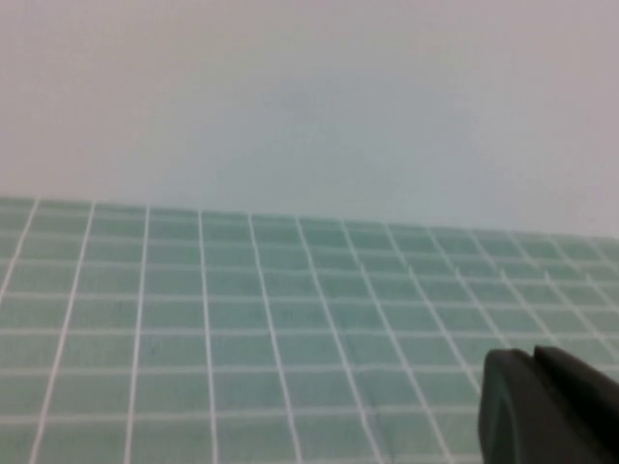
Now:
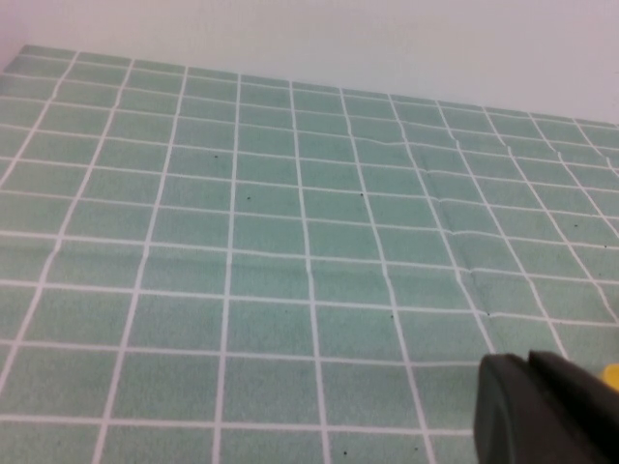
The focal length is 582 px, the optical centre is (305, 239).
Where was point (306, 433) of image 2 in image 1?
out of view
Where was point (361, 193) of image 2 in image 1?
[268, 332]
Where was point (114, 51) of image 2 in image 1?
[18, 192]
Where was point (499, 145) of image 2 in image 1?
[401, 265]
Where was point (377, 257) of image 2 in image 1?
[283, 405]
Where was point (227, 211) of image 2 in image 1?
[129, 368]
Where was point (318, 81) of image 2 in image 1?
[228, 209]
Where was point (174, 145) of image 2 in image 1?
[76, 295]
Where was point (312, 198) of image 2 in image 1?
[219, 343]
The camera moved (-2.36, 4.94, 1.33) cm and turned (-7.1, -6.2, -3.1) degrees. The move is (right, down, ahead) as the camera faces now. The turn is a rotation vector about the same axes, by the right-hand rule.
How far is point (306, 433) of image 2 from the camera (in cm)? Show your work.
Same point in image 1: out of view, so can't triangulate
Depth by eye ≈ 27.2 cm
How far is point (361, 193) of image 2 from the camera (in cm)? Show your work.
Same point in image 1: (268, 332)
Lens distortion: small
Corrected for the turn = (268, 332) rotated by (7.1, 6.2, 3.1) degrees = (328, 259)
Parallax in y = 259 − 193 = 66 px
Pixels from centre = 259 − 239 = 20 px
Depth = (focal length × move down − pixels from centre × move ahead) ÷ parallax = (582 × 4.94 − 20 × 1.33) ÷ 66 = (2875.08 − 26.6) ÷ 66 = 2848.48 ÷ 66 = 43.2 cm
